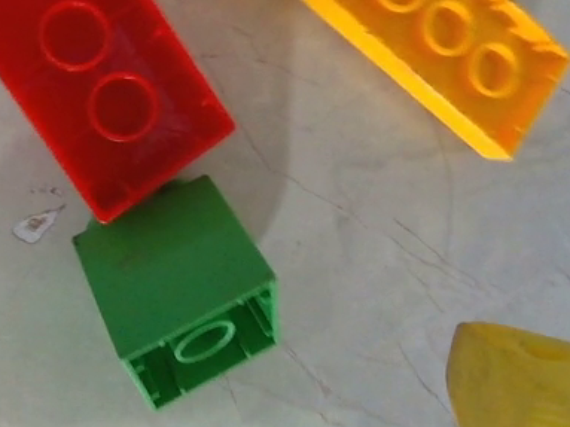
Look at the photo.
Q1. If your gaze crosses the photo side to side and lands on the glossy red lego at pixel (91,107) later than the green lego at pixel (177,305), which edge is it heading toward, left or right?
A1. left

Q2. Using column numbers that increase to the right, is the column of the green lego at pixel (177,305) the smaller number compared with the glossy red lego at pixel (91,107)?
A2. no

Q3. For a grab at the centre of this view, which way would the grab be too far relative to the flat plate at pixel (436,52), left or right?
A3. left

